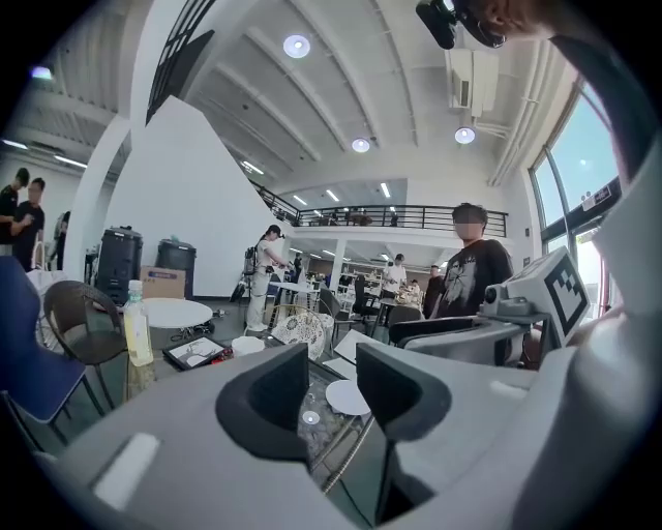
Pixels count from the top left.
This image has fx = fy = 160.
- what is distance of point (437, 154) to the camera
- ~4.006 m
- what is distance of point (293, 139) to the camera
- ~4.894 m
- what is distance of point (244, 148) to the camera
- ~5.107 m
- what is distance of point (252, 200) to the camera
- ~3.290 m
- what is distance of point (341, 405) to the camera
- ~0.352 m
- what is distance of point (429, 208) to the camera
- ~4.009 m
